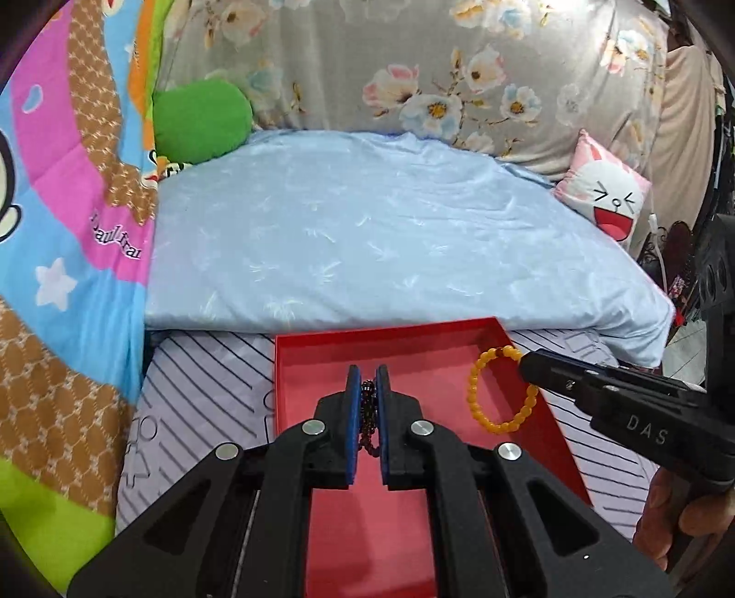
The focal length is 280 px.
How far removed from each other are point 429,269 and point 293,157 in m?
0.51

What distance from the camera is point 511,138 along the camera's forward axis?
85.3cm

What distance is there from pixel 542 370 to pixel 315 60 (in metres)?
0.95

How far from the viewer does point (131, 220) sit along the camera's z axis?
0.31 m

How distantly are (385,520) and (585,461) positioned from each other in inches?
9.35

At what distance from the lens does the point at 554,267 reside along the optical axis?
44.3 cm

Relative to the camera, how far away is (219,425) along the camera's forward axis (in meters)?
0.22

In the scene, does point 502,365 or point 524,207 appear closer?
point 502,365

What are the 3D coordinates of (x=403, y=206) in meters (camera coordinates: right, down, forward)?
(0.066, -0.172, 0.502)

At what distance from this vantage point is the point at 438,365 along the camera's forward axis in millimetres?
301

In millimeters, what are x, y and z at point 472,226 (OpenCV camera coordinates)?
(195, -137, 491)

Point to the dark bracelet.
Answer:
(368, 416)

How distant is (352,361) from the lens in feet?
0.95

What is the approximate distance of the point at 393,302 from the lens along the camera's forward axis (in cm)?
31.9

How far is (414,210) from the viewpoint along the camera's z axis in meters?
0.49

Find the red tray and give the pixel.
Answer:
(294, 368)

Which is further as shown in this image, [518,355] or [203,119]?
[203,119]

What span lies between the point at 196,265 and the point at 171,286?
0.04 metres

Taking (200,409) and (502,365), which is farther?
(502,365)
